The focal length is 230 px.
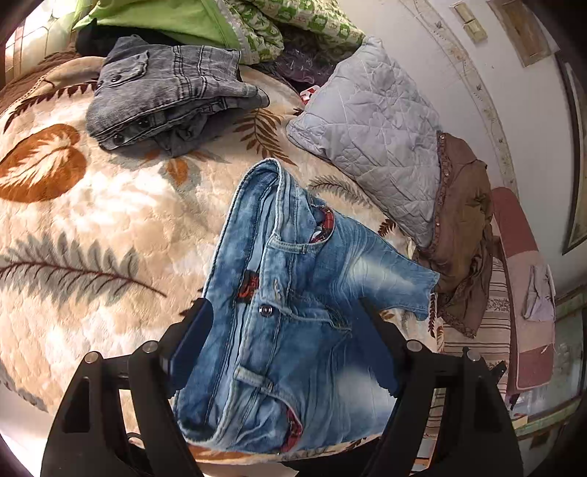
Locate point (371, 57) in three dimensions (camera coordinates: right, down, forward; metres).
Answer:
(0.216, -0.437, 0.377)

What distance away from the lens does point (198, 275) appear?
22.3cm

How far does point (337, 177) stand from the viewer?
1.590ft

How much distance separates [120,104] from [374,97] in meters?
0.487

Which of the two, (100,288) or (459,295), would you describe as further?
(459,295)

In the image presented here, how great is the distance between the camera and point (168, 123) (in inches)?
7.98

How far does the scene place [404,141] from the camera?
1.438 ft

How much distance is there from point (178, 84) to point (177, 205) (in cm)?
13.0

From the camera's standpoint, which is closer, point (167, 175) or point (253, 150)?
point (167, 175)

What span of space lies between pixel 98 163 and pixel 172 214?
0.116 m

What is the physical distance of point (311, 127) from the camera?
0.415 metres

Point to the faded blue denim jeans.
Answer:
[294, 312]

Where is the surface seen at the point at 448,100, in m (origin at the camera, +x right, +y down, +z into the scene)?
(0.637, -0.530, 0.558)

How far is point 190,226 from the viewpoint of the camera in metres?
0.229

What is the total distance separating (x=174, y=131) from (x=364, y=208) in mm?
430

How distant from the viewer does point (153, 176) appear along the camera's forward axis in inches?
8.57

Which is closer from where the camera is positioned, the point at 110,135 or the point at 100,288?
the point at 100,288

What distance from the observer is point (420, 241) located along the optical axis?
576 mm

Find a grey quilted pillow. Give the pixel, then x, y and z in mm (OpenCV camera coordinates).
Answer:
(374, 139), at (197, -212, 418)
